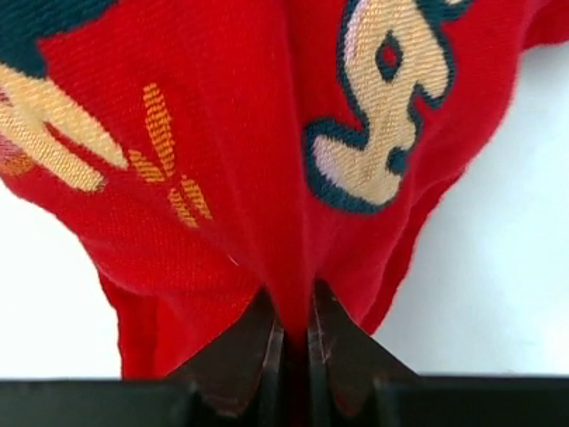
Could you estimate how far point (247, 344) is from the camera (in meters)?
0.096

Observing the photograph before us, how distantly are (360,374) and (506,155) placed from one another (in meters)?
0.237

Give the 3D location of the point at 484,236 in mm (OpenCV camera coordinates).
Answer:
(109, 13, 297)

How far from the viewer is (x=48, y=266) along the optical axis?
1.172ft

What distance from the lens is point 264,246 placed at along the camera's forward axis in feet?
0.398

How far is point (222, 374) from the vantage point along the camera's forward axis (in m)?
0.081

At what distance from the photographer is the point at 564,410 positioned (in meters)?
0.031

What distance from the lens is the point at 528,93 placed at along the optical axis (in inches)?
10.87

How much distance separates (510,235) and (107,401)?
29.1cm

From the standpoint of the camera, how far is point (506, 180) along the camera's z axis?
288 millimetres

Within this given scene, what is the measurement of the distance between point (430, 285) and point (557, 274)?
0.225 feet

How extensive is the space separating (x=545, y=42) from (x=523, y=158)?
59mm

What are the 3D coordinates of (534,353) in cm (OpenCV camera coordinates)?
(14.2, 7.9, 30.7)

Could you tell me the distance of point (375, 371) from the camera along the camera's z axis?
0.268 feet

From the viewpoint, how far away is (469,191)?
293 millimetres

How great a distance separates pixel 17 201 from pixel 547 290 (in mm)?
322

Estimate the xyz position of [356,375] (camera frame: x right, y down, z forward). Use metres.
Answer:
(0.010, 0.023, 0.079)

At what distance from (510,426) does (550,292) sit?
0.991 feet
